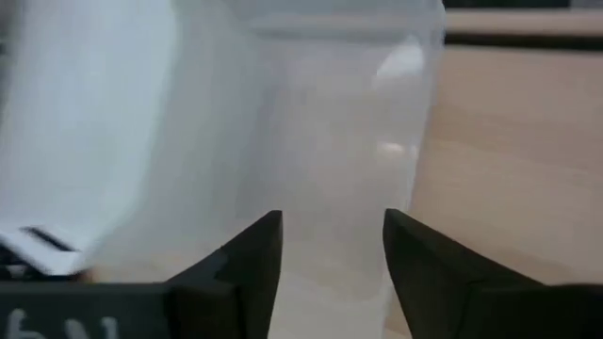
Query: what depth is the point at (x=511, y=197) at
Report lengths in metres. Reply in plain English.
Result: The range from the camera to the point at (x=511, y=197) is 0.196m.
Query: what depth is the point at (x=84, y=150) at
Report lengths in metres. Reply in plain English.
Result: The range from the camera to the point at (x=84, y=150) is 0.231m.
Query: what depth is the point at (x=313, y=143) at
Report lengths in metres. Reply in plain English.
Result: The range from the camera to the point at (x=313, y=143) is 0.264m.
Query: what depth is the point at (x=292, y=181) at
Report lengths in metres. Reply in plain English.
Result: The range from the camera to the point at (x=292, y=181) is 0.267m.
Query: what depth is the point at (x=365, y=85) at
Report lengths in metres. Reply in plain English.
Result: The range from the camera to the point at (x=365, y=85) is 0.251m.
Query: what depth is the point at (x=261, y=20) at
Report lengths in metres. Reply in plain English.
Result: The range from the camera to the point at (x=261, y=20) is 0.308m.
